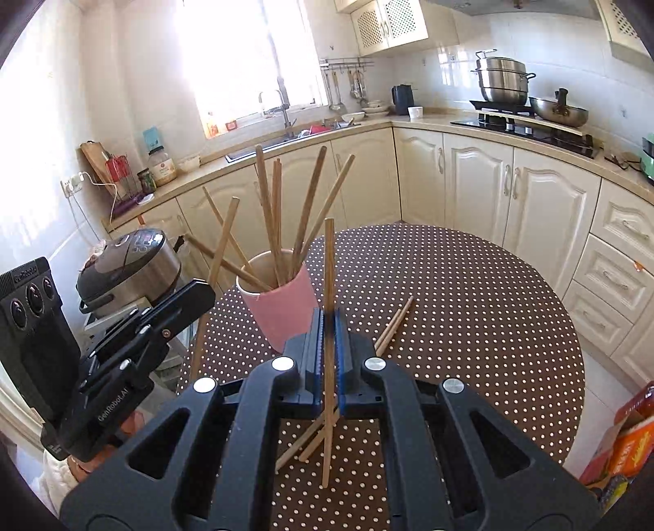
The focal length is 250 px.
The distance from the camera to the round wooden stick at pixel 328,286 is 12.5 cm.
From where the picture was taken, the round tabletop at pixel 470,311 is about 29.3 cm away.
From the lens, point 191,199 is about 108.2 cm away.
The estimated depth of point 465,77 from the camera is 121.7 cm.
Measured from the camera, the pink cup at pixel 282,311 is 25.5 cm away.
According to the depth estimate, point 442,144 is 110.6 cm from the camera.
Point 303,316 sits 27.4 cm from the camera.
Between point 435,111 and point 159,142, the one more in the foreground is point 159,142.
